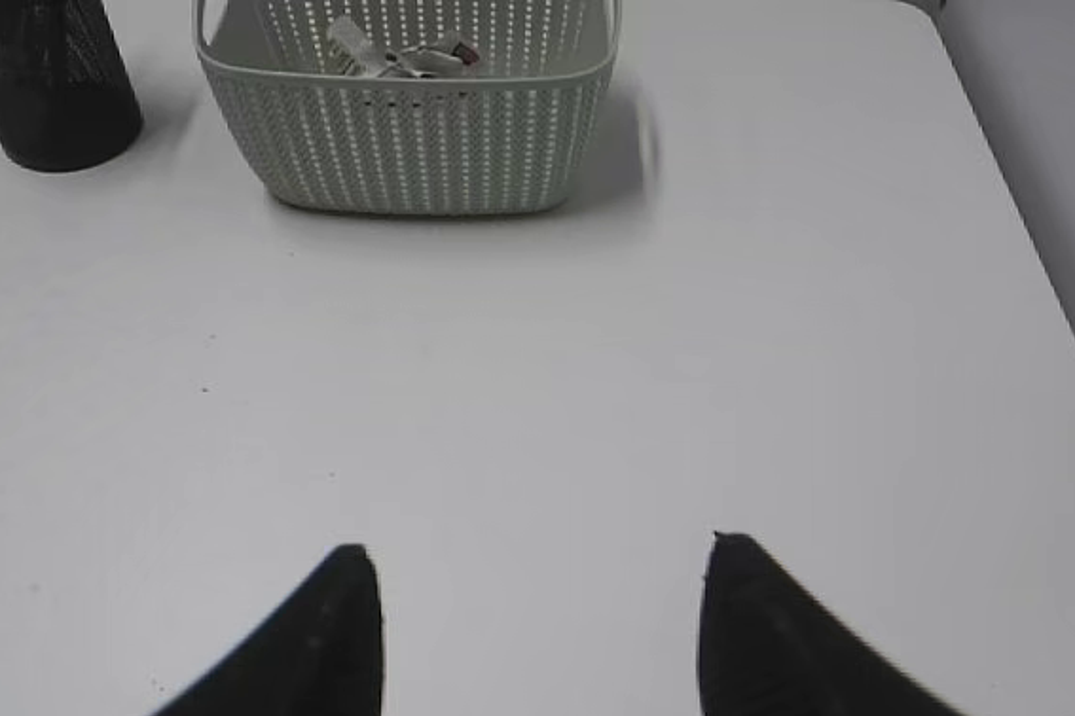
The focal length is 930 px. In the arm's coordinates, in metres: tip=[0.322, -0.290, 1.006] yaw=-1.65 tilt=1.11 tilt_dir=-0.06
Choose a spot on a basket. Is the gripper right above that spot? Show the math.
Basket: pixel (421, 124)
Spot straight below the gripper: below the image
Gap right in the image ≈ -0.058 m
Gap up in the image ≈ 0.333 m
Image right, in the arm's axes = (cos(yaw), sin(yaw)) = (cos(-1.65), sin(-1.65)) = (-0.079, -0.997)
Image up, in the arm's axes = (-sin(yaw), cos(yaw)) = (0.997, -0.079)
Move = gap right × image right + gap up × image up = -0.058 × (-0.079, -0.997) + 0.333 × (0.997, -0.079) = (0.337, 0.032) m
Target = tip + move = (0.322, -0.290) + (0.337, 0.032) = (0.659, -0.258) m
Length of the move = √(0.337² + 0.032²) = 0.339 m
Lined up (within 0.02 m)? 0.339 ≥ 0.02, so no
